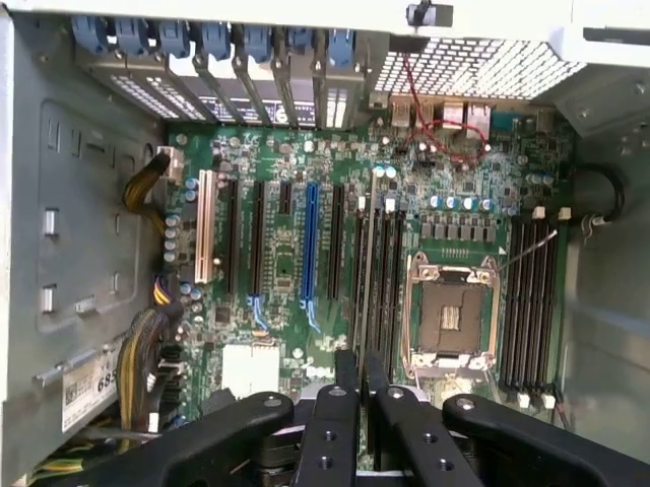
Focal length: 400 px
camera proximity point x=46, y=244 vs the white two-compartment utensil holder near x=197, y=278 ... no white two-compartment utensil holder in this image
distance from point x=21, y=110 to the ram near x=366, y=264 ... 23 centimetres
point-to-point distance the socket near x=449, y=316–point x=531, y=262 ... 8 centimetres
